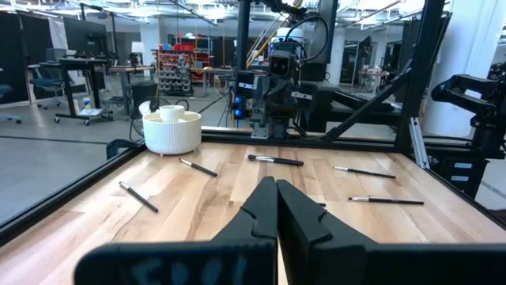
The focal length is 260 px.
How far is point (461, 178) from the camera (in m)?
0.600
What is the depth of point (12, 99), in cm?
333.3
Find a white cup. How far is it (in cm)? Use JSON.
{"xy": [171, 112], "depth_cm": 53.1}
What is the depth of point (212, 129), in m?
0.626
